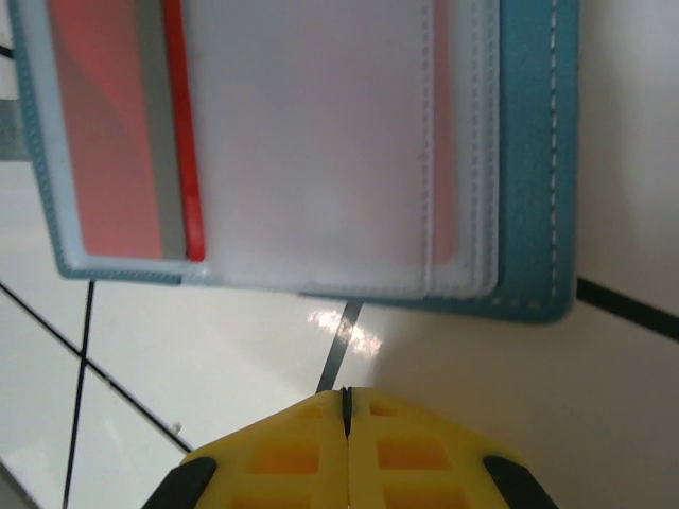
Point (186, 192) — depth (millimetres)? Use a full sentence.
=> Point (186, 192) is at a depth of 105mm.
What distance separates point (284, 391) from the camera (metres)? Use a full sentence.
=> The depth of point (284, 391) is 0.114m.
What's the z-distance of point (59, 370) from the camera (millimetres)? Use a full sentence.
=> The distance between the lens and point (59, 370) is 175mm.
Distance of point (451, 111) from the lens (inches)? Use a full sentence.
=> Point (451, 111) has a depth from the camera of 2.9in.
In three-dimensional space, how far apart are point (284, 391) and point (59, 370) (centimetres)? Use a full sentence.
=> The vector from point (284, 391) to point (59, 370) has a length of 12.1cm.
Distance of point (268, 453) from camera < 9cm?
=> Yes
